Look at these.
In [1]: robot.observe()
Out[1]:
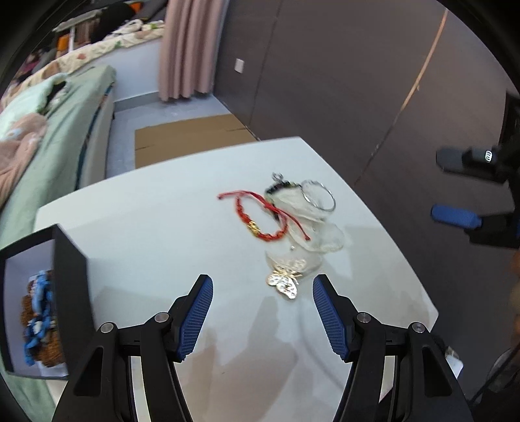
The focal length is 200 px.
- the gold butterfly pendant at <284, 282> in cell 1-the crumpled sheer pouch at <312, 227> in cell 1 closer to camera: the gold butterfly pendant
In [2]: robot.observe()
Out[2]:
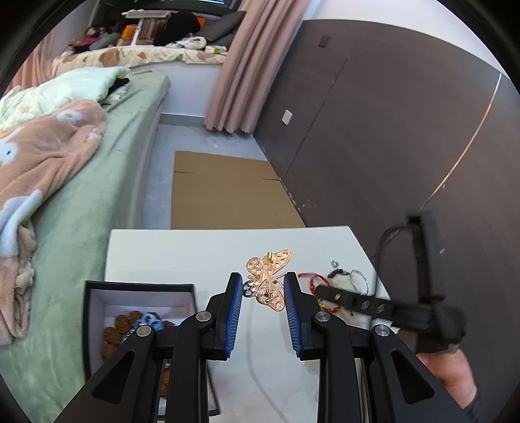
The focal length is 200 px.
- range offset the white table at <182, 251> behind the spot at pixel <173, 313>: 2.2 inches
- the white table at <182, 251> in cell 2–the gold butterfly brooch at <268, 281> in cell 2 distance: 6.1 inches
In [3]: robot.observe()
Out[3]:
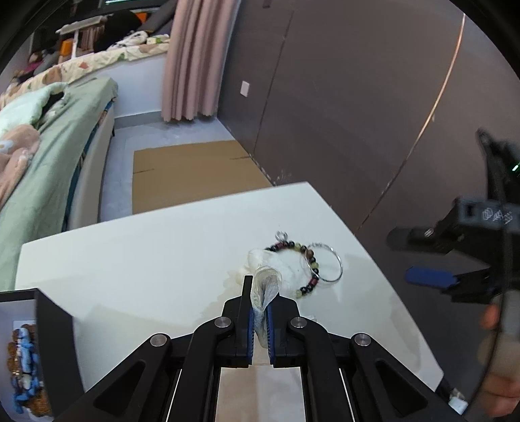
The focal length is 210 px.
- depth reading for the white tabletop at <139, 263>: 6.7 inches
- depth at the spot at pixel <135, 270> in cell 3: 6.5 inches
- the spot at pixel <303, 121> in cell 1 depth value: 28.7 inches
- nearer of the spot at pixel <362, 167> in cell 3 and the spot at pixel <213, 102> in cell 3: the spot at pixel <362, 167> in cell 3
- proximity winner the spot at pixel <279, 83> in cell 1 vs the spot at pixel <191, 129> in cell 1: the spot at pixel <279, 83> in cell 1
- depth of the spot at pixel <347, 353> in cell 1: 2.4 inches
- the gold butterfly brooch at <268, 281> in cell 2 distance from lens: 5.0 inches
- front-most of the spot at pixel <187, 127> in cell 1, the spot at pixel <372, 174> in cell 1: the spot at pixel <372, 174> in cell 1
